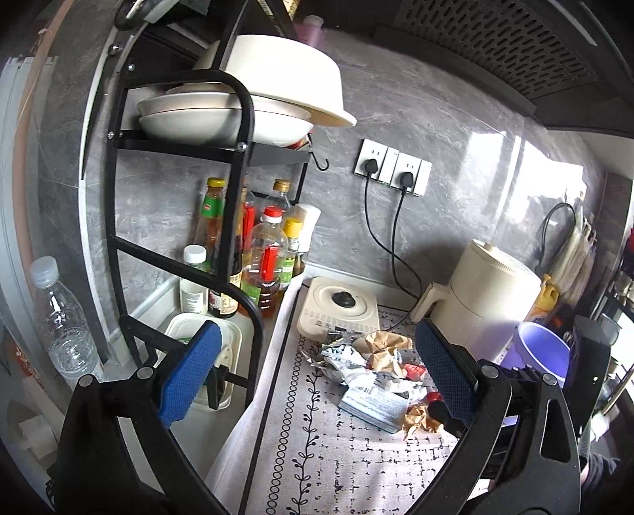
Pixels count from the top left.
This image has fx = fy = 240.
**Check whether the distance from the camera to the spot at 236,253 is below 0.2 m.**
No.

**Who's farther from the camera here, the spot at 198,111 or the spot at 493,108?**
spot at 493,108

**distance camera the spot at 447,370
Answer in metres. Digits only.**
0.078

